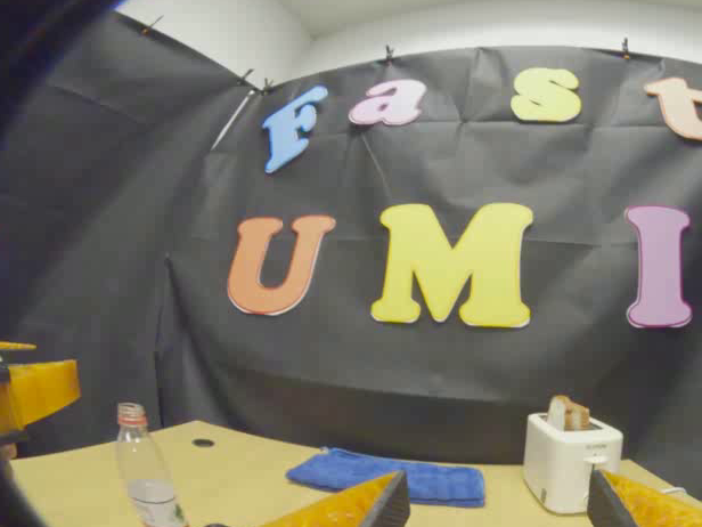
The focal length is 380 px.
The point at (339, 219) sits 1035 millimeters from the camera.
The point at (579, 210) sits 758 millimeters from the camera.
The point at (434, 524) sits 439 millimeters from the camera.
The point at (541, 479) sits 467 millimeters from the camera.
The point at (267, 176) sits 1203 millimeters from the camera.
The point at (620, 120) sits 784 millimeters from the camera.
